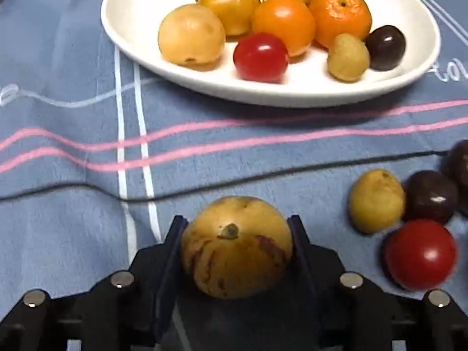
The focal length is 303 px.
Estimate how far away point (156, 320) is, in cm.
6.7
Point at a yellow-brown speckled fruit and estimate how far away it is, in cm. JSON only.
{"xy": [236, 247], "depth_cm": 9.4}
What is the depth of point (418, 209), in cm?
11.5
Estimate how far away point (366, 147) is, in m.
0.149
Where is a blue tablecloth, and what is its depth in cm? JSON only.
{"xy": [14, 218], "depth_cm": 12.2}
